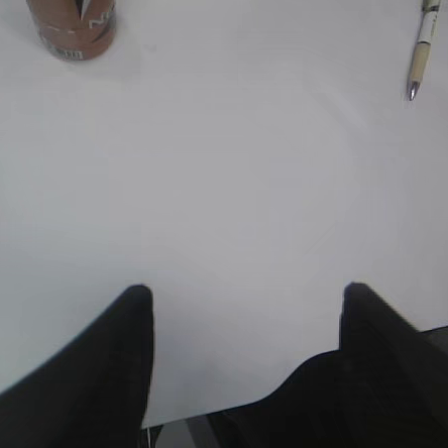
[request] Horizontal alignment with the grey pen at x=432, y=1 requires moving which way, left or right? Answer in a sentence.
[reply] Compared with the jaws, the grey pen at x=432, y=1 is off to the right.
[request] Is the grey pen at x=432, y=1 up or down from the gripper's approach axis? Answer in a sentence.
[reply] In gripper coordinates, pointing straight at the grey pen at x=432, y=1 requires the gripper to move up.
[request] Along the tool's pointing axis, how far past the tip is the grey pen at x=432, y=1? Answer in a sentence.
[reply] Depth-wise, along the approach, the grey pen at x=432, y=1 lies in front of the fingers by 39.3 cm.
